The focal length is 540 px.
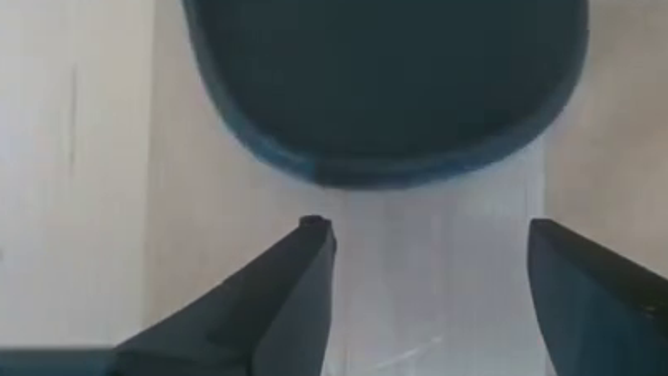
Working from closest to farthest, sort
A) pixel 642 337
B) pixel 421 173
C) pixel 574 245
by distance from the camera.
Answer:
pixel 642 337
pixel 574 245
pixel 421 173

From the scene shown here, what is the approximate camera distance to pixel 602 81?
12.8 centimetres

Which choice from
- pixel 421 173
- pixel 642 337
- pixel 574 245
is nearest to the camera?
pixel 642 337

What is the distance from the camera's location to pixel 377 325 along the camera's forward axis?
129mm

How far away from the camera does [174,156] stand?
5.24 inches

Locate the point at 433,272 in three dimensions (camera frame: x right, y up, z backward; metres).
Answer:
(0.024, -0.020, -0.129)

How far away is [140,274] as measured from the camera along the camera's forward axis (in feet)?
0.435

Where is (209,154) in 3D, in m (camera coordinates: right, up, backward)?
(-0.030, 0.008, -0.133)

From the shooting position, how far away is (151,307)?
13.2 centimetres

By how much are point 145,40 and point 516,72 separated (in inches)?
3.56

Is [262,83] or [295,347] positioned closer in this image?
[295,347]

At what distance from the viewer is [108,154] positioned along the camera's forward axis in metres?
0.134

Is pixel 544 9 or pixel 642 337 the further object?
pixel 544 9

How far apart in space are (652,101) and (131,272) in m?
0.134

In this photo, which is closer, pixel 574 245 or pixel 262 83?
pixel 574 245

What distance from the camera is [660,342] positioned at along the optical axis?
0.064 meters

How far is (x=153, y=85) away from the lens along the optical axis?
0.441ft

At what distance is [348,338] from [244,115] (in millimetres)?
58

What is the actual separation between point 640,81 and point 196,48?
109 millimetres

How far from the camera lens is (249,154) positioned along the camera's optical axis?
132 millimetres

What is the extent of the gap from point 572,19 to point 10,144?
0.139 meters

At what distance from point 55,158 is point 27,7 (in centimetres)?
3.9

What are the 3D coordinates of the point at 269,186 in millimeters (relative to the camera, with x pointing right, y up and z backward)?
(-15, 0, -132)
